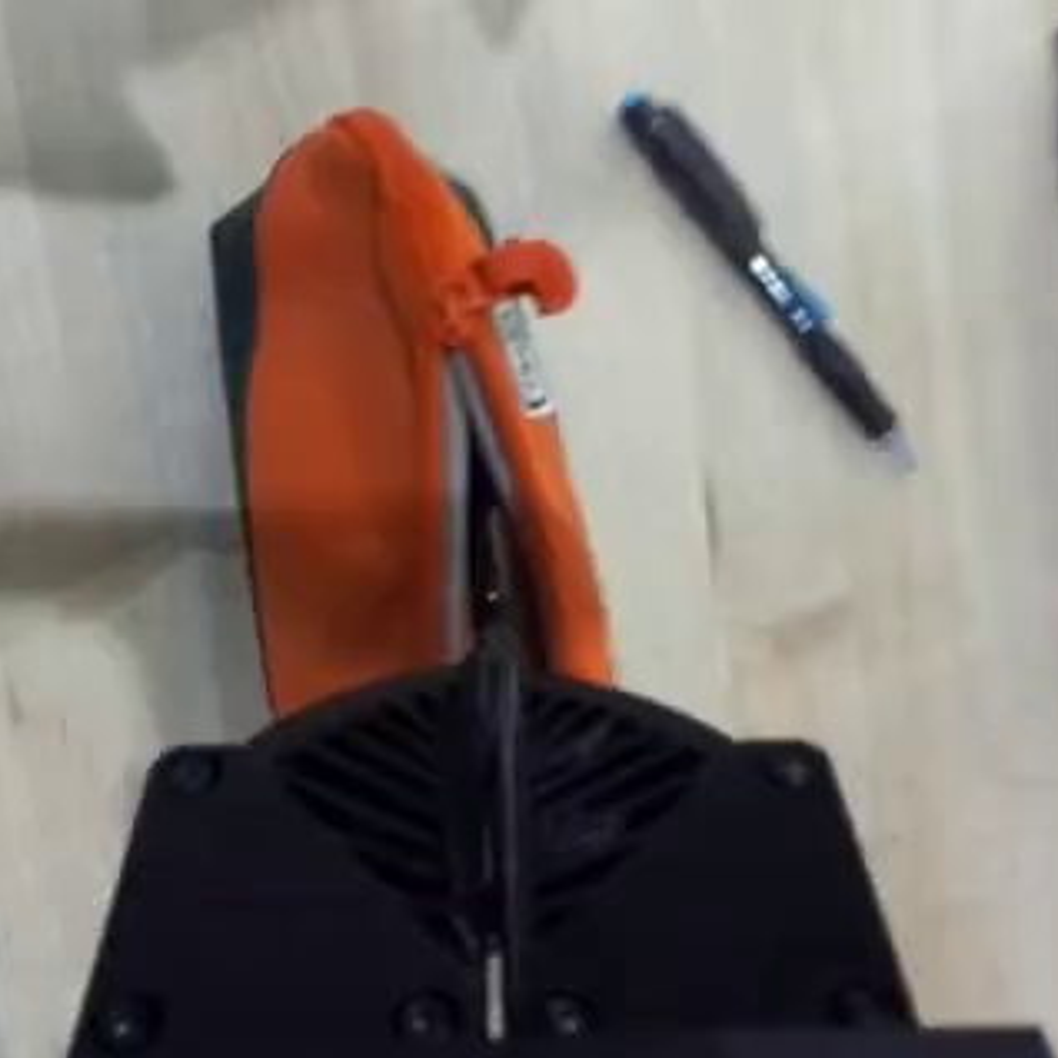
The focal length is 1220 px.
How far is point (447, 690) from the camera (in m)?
0.177
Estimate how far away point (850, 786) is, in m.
0.398
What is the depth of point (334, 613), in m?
0.293
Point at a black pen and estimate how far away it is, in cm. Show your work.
Location: (690, 171)
Edge pixels: (633, 97), (913, 460)
Apparent size = sqrt((913 - 633)^2 + (460 - 97)^2) = 458 px
Physical size: about 14.4 cm
Depth = focal length * physical size / apparent size = 1220 * 14.4 / 458 = 38.4 cm
